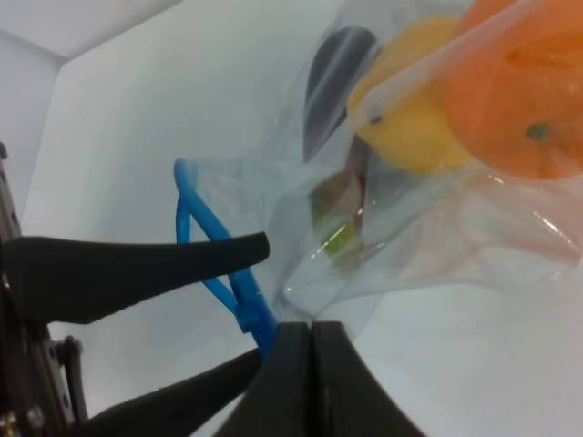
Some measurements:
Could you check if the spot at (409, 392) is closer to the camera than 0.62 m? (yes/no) Yes
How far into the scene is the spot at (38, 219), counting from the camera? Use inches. About 27.3 in
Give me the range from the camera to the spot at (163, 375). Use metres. About 0.447 m
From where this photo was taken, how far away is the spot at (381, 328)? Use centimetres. About 31.4 cm
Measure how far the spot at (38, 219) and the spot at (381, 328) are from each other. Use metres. About 0.530 m
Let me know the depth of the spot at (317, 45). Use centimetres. About 39.9 cm
